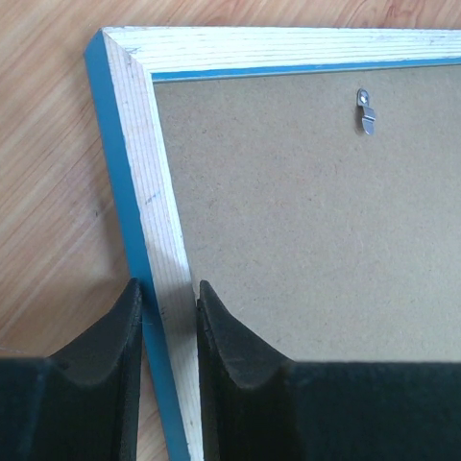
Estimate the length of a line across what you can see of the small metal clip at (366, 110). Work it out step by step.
Physical size ≈ 2.2 cm
Opposite edges: (361, 88), (371, 133)
Size in pixels = √((371 - 361)² + (133 - 88)²) = 46 px
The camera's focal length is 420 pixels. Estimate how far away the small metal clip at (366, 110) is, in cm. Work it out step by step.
Distance from the camera = focal length · physical size / size in pixels = 420 · 2.2 / 46 = 20.1 cm
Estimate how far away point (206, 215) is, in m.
0.159
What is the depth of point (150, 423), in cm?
15.6
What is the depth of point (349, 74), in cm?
19.7
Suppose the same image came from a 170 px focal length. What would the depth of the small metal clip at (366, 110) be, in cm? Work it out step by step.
Distance from the camera = focal length · physical size / size in pixels = 170 · 2.2 / 46 = 8.1 cm
